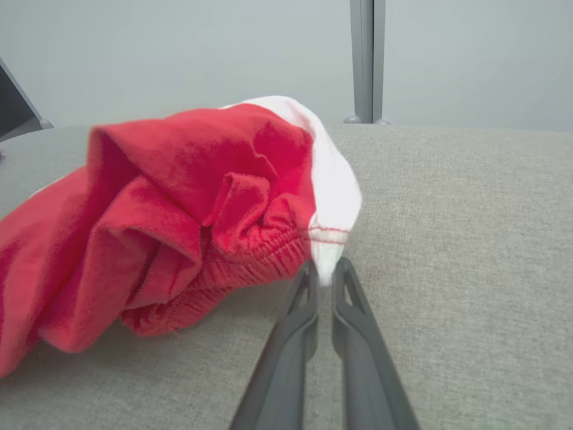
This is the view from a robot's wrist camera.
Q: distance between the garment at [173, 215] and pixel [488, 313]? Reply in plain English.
Measured in 3D, the distance from the garment at [173, 215] to pixel [488, 313] is 14.0 cm.
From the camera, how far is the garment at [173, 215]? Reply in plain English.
The garment at [173, 215] sits 10.7 cm from the camera.
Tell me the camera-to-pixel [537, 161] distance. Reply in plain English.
Pixel [537, 161] has a depth from the camera of 21.7 cm.
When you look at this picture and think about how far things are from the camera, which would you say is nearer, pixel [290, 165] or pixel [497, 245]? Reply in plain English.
Between pixel [290, 165] and pixel [497, 245], the lens is nearest to pixel [290, 165].
